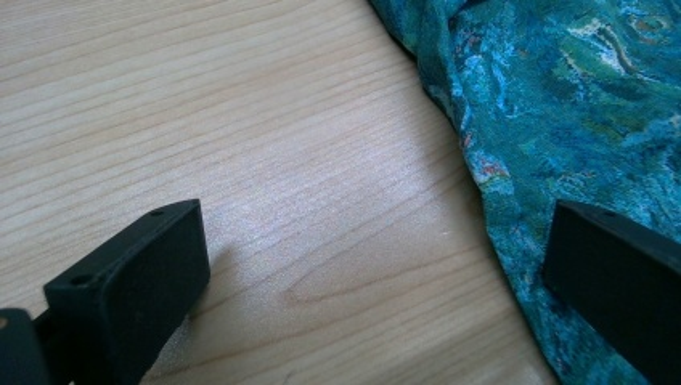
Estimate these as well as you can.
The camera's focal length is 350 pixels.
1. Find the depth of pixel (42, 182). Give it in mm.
108 millimetres.
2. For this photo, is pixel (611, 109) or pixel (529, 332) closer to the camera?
Pixel (529, 332).
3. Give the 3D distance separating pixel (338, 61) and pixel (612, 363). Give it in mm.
124 millimetres.
